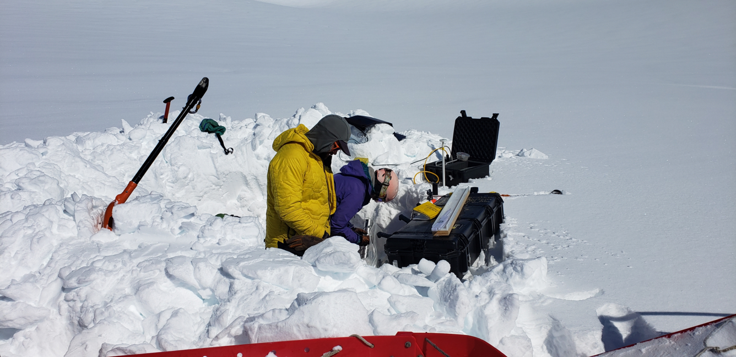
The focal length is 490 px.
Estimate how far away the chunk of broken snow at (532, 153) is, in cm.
519.5
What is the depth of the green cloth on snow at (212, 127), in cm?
557.4
